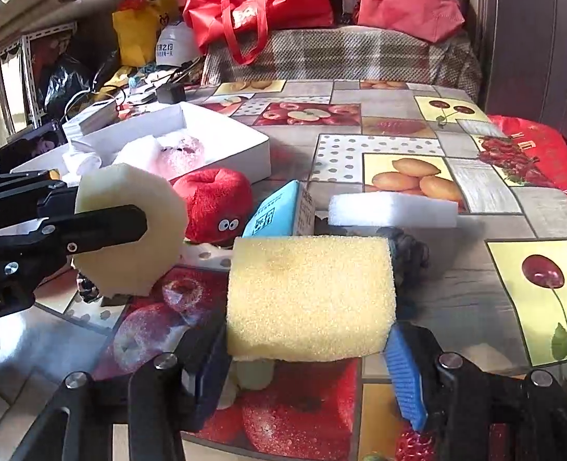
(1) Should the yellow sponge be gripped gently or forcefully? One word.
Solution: Gently
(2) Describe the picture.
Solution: A gripper holds a yellow sponge over a table with a fruit-print cloth, while another black gripper at the left holds a pale round object near a red plush toy, a blue box and a white tray.
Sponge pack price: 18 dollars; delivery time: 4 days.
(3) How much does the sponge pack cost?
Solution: 18 dollars
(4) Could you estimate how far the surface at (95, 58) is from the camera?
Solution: Depth: 38.3 inches.
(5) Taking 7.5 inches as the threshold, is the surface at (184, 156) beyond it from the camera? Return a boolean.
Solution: true
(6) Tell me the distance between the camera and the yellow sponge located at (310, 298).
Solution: The yellow sponge located at (310, 298) sits about 4.0 inches away.
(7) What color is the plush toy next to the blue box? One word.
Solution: Red
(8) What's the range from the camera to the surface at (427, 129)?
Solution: That's 16.1 inches.
